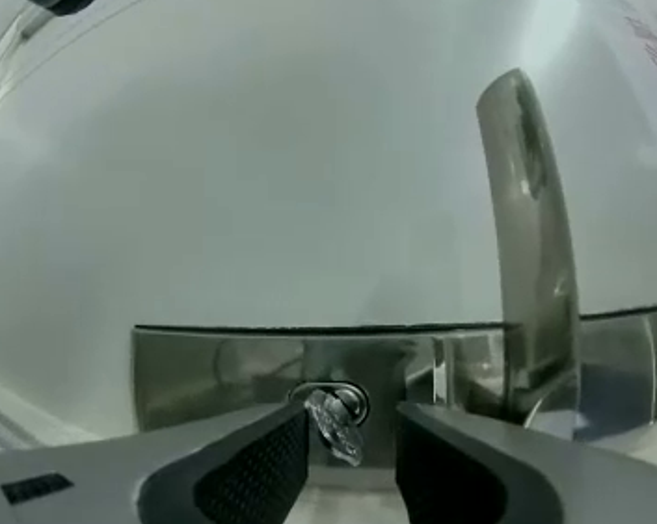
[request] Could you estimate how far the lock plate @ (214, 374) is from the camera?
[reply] 138 millimetres
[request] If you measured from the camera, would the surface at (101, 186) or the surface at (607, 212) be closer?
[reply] the surface at (607, 212)
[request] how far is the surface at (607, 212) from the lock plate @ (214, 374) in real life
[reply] 244 millimetres
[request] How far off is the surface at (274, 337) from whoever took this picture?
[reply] 137 millimetres
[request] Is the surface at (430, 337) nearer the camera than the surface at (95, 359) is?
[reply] yes
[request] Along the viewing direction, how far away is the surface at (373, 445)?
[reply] 114 millimetres
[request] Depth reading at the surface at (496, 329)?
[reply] 122 millimetres
